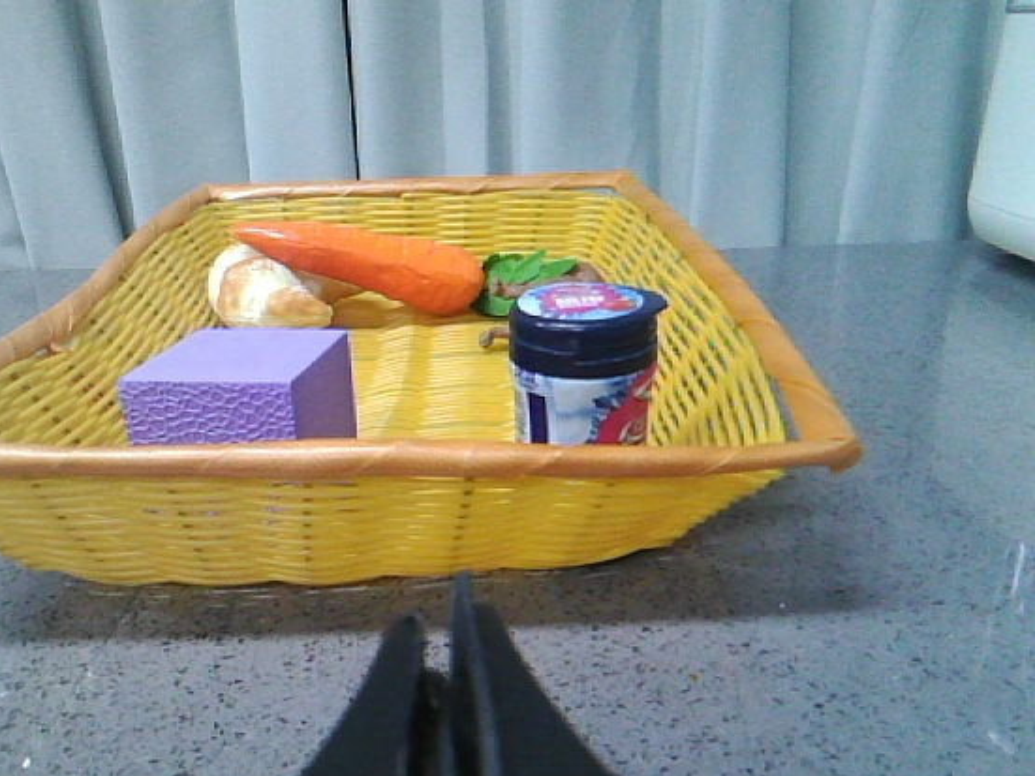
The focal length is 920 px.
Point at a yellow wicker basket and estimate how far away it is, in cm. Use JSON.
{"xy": [361, 496], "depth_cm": 25.9}
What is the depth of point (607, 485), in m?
0.260
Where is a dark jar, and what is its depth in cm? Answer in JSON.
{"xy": [585, 363], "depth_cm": 28.0}
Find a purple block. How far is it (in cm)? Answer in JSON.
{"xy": [237, 389], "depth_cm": 29.1}
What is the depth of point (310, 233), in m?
0.503
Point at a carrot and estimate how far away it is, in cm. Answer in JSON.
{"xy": [369, 269], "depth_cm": 50.9}
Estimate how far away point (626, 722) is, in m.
0.242
